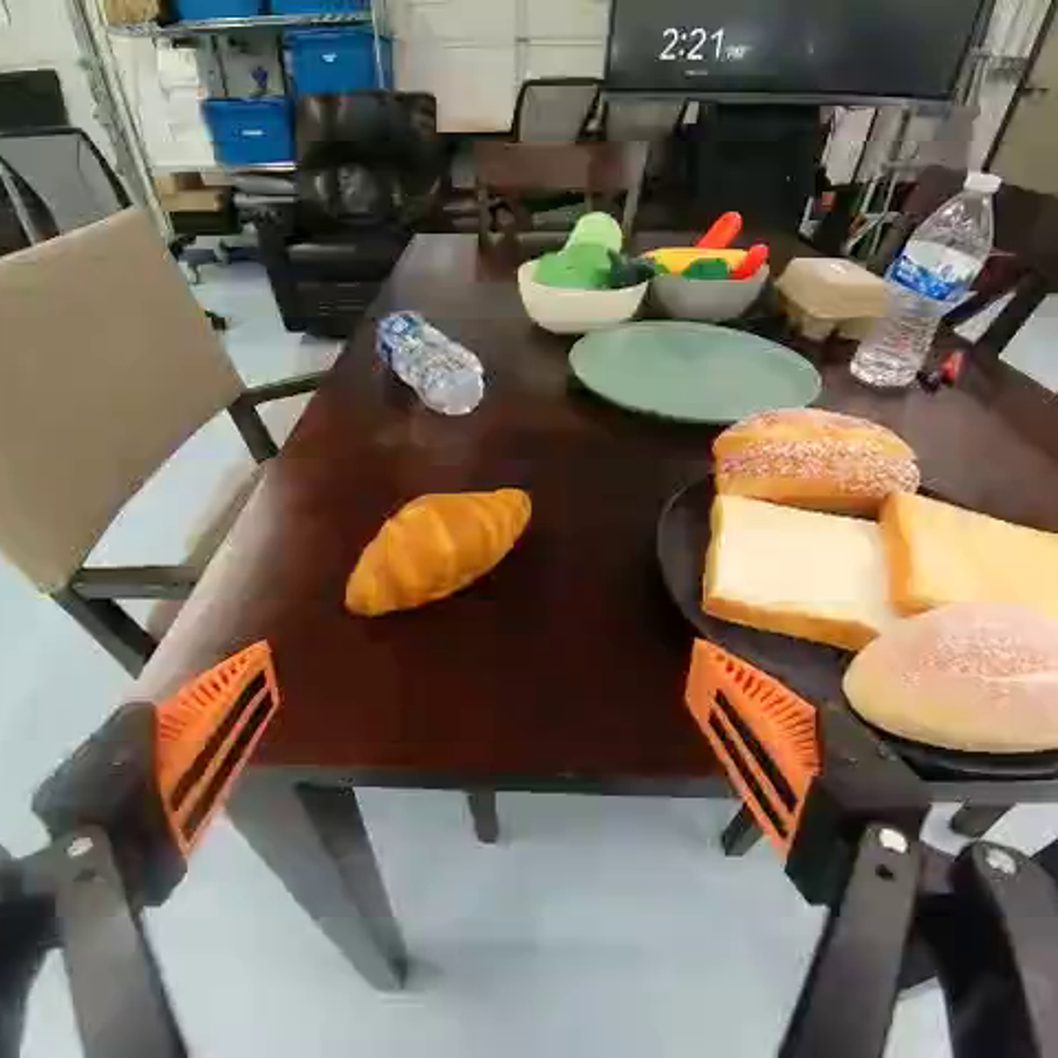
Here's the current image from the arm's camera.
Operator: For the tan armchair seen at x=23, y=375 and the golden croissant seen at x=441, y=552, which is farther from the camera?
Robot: the tan armchair
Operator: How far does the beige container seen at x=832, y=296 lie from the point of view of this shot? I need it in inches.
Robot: 24.6 in
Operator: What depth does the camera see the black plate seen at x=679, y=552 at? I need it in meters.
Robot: 0.351 m
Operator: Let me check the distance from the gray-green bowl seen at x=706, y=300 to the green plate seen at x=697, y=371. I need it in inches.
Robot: 5.8 in
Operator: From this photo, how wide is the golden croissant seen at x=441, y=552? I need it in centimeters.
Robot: 6.5 cm
